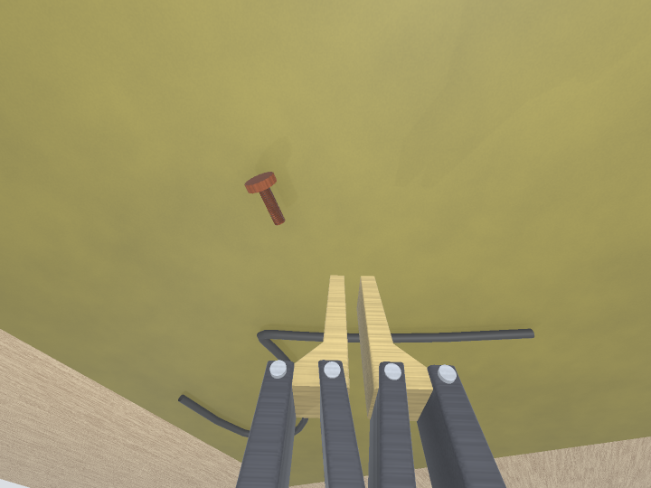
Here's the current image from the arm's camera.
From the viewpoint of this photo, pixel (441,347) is 196mm away.
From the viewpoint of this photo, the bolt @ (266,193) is 122mm away.
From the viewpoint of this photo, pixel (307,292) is 168mm away.
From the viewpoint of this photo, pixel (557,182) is 124mm away.
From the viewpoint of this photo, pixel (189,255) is 154mm away.
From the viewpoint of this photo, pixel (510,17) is 92mm away.
